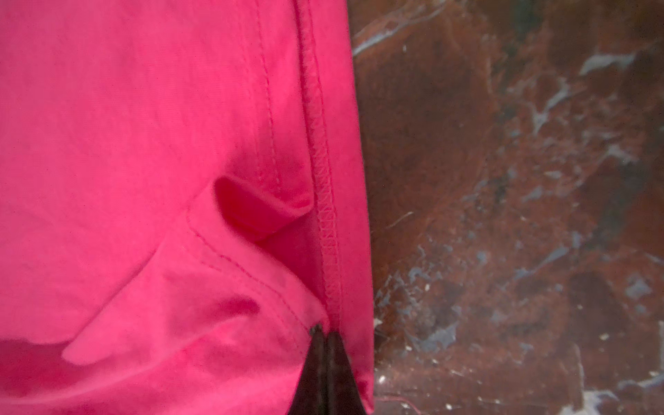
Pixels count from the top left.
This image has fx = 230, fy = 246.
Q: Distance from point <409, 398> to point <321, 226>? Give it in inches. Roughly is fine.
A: I'd say 3 in.
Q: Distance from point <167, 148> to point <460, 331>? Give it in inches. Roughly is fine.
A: I'd say 5 in.
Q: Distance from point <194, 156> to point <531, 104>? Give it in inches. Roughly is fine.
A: I'd say 5 in.
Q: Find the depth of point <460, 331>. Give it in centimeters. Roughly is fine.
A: Close to 9 cm.
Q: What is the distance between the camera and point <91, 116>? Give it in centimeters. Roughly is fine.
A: Looks like 9 cm.
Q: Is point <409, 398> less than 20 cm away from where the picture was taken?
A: Yep
